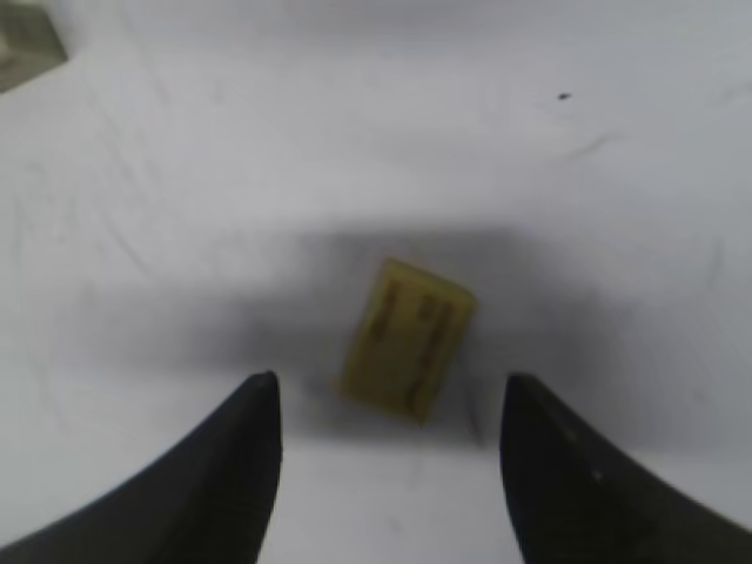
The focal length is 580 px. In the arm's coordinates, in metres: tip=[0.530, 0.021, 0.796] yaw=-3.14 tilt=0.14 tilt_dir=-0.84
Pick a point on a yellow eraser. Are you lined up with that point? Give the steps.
Yellow eraser: at (409, 340)
Going straight down, the gripper lands at: (396, 386)
Gap right in the picture ≈ 0.003 m
Gap up in the picture ≈ 0.012 m
Picture right, in the arm's axes = (cos(yaw), sin(yaw)) = (cos(-3.14), sin(-3.14)) = (-1.000, -0.002)
Picture up, in the arm's axes = (-sin(yaw), cos(yaw)) = (0.002, -1.000)
Move = gap right · picture right + gap up · picture up = 0.003 · (-1.000, -0.002) + 0.012 · (0.002, -1.000) = (-0.003, -0.012) m
New position = tip + move = (0.530, 0.021) + (-0.003, -0.012) = (0.527, 0.009) m
Distance to move = √((-0.003)² + (-0.012)²) = 0.012 m
Lined up (within 0.02 m)? 0.012 < 0.02, so yes
